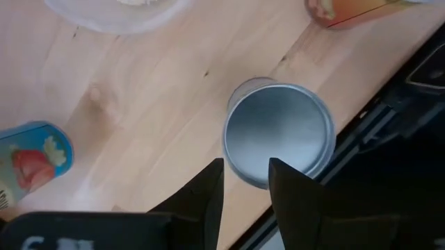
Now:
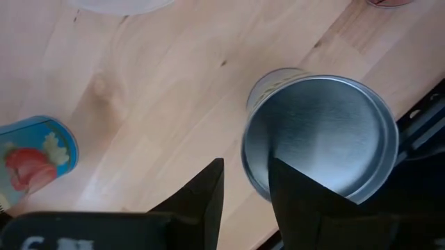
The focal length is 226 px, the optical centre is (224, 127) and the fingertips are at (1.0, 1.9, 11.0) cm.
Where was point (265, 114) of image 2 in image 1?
[240, 115]
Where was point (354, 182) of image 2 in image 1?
[307, 165]
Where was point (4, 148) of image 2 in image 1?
[9, 150]
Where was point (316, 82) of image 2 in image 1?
[277, 89]
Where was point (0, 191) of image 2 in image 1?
[8, 189]
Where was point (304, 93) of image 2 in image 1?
[268, 98]
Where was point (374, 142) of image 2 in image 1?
[320, 134]
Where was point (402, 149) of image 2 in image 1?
[356, 143]
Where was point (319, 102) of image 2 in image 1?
[280, 105]
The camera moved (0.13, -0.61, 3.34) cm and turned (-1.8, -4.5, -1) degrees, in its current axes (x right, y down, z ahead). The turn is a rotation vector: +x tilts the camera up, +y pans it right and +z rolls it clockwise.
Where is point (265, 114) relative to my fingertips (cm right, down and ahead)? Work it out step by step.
Same point in image 1: (240, 115)
Lens distortion: small
With the camera's turn undone = (240, 115) rotated by (1.8, 4.5, 1) degrees = (258, 108)
Shift in x = 258 − 265 = -7 px, too small to triangulate
Depth by eye ≈ 10.7 cm
Right of the camera = (x − centre x) × depth ÷ focal length = (265 − 224) × 10.7 ÷ 226 = 1.9 cm
Down from the camera = (y − centre y) × depth ÷ focal length = (114 − 127) × 10.7 ÷ 226 = -0.6 cm
Offset = (right, down, depth) − fingertips = (1.9, -0.6, 10.7) − (1.0, 1.9, 11.0) = (0.9, -2.5, -0.3) cm
Between the fingers? no
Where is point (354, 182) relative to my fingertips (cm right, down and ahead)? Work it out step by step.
Same point in image 1: (307, 165)
Lens distortion: small
With the camera's turn undone = (307, 165) rotated by (1.8, 4.5, 1) degrees = (327, 160)
Shift in x = 327 − 354 = -27 px
Pixels from centre = 327 − 224 = 103 px
Depth = (focal length × move right − pixels from centre × move ahead) ÷ shift = (226 × 0.13 − 103 × 3.34) ÷ (-27) = (29.38 − 344.02) ÷ (-27) = -314.64 ÷ (-27) = 11.7 cm
Right of the camera = (x − centre x) × depth ÷ focal length = (354 − 224) × 11.7 ÷ 226 = 6.7 cm
Down from the camera = (y − centre y) × depth ÷ focal length = (182 − 127) × 11.7 ÷ 226 = 2.8 cm
Offset = (right, down, depth) − fingertips = (6.7, 2.8, 11.7) − (1.0, 1.9, 11.0) = (5.7, 0.9, 0.7) cm
Between the fingers? no
